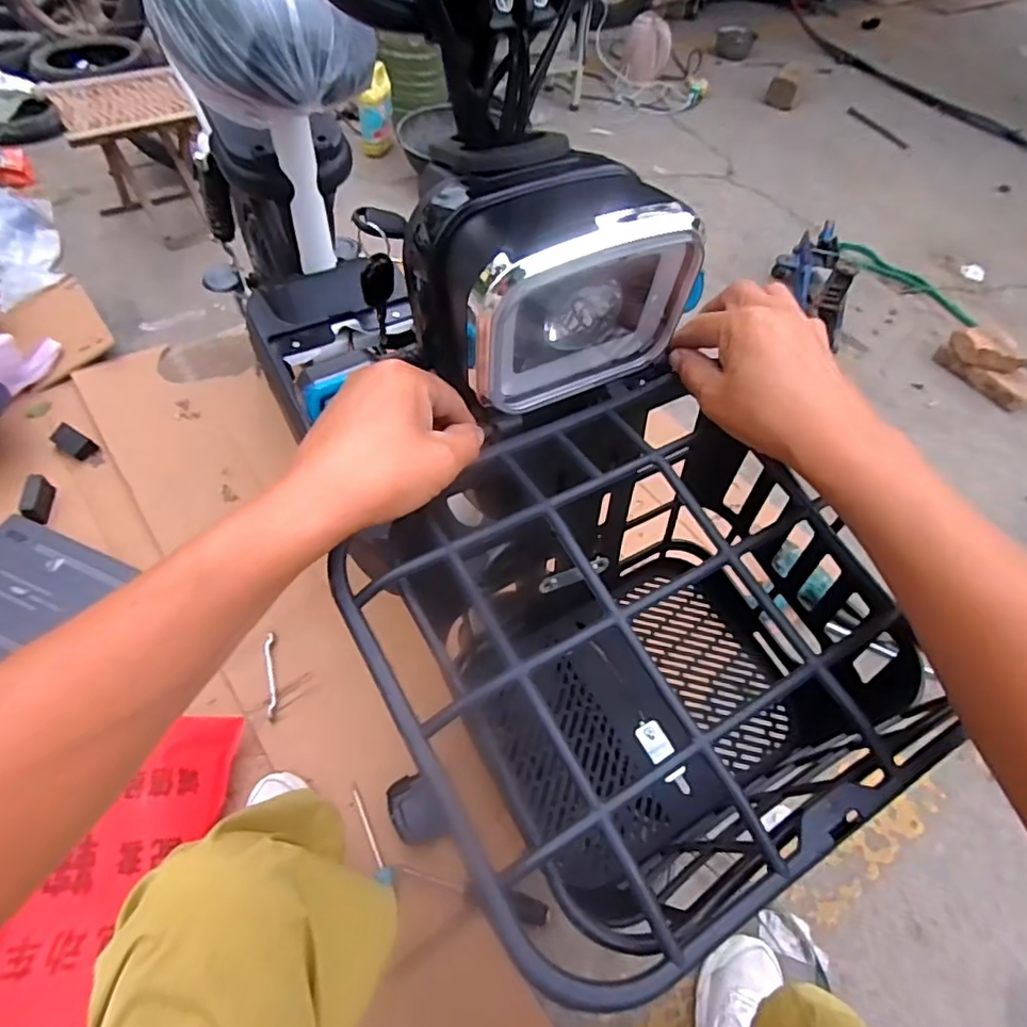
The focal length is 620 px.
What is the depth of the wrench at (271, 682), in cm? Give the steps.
Edge pixels: (269, 633), (272, 722)
True span across the view ≈ 13.5 cm
Apparent span = √((272 − 269)² + (722 − 633)²) = 89 px
Distance = focal length × true span / apparent span = 620 × 13.5 / 89 = 94.0 cm
